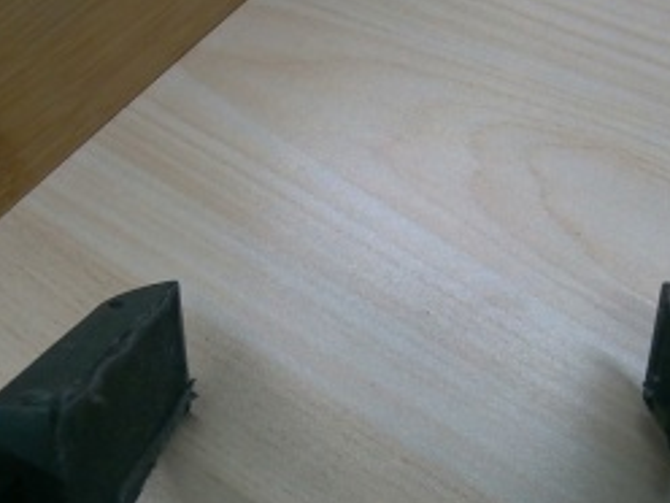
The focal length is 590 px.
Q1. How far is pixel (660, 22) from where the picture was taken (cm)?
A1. 14.7 cm

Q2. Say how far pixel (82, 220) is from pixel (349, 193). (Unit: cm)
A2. 5.5 cm

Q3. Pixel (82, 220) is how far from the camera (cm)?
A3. 12.3 cm

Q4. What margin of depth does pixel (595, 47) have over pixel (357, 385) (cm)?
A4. 4.2 cm

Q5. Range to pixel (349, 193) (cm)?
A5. 12.4 cm

